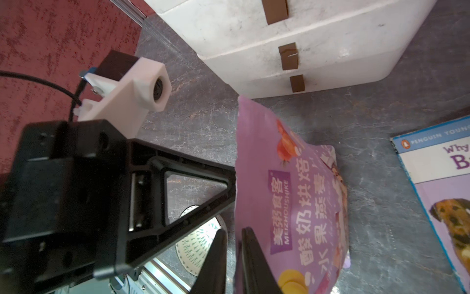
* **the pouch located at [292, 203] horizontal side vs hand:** Right
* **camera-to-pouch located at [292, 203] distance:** 0.124 m
